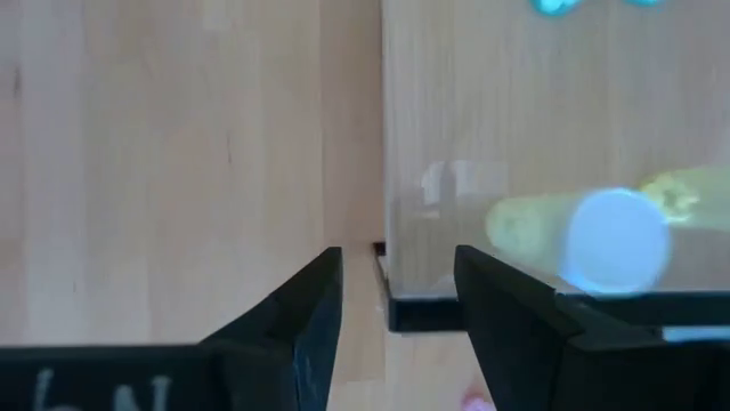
Relative to the jaws, the side-to-side position of the white cap located at (617, 246) is 0.051 metres right.
